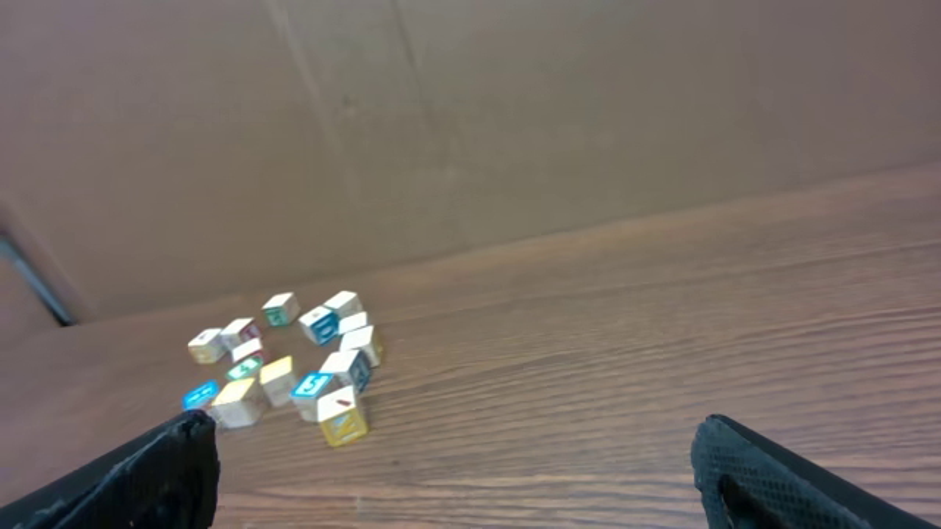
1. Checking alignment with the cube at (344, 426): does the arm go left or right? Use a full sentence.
The lateral correction needed for the cube at (344, 426) is to the left.
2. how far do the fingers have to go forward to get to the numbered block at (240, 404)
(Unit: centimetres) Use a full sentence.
Along where the gripper points, the separation between its tips and the numbered block at (240, 404) is 26.5 cm.
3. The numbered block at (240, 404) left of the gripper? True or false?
True
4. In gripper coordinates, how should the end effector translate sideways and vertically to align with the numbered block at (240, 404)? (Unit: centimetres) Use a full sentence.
The alignment correction needed for the numbered block at (240, 404) in the tool frame is 20.7 cm left and 22.5 cm down.
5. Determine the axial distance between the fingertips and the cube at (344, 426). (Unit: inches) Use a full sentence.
The gripper's remaining advance to be level with the cube at (344, 426) is 8.5 in.
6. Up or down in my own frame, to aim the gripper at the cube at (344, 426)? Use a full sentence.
For pointing at the cube at (344, 426), the required vertical shift in the gripper's frame is down.
